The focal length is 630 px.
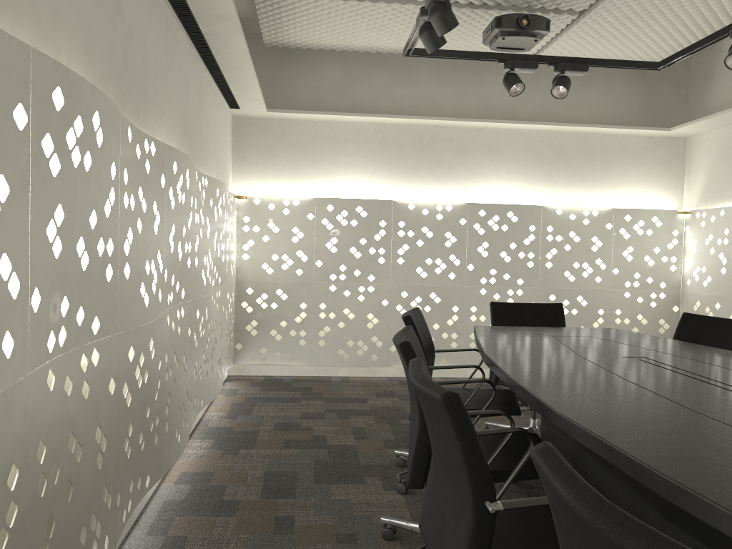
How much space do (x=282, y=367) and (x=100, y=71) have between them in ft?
11.4

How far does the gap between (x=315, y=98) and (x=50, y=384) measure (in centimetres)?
382

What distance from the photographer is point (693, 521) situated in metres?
1.44

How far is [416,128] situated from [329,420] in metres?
2.48

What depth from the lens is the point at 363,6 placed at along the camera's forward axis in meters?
3.85

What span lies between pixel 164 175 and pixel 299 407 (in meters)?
2.09

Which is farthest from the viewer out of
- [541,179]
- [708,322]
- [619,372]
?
[541,179]

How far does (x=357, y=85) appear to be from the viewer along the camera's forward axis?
499 cm

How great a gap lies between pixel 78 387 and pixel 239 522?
1017 millimetres

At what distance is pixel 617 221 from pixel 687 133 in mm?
892

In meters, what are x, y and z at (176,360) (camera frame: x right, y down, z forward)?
(-0.90, 0.41, 3.03)

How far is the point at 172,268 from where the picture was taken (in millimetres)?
2642

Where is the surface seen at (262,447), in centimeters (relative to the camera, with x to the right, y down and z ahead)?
(-53, 88, 323)

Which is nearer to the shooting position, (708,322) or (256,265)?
(708,322)

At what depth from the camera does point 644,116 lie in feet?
17.1

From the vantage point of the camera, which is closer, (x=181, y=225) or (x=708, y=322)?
(x=181, y=225)

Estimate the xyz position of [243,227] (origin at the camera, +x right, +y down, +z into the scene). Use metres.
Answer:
(-0.96, -0.37, 4.96)

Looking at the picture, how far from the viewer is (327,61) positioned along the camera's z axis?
4.96 metres

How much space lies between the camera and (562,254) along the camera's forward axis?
505 cm

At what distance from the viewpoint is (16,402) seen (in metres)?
1.20

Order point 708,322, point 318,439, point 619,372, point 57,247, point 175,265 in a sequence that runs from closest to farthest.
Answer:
1. point 57,247
2. point 619,372
3. point 175,265
4. point 708,322
5. point 318,439

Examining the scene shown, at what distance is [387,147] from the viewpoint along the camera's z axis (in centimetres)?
503

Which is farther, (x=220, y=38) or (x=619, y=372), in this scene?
(x=220, y=38)
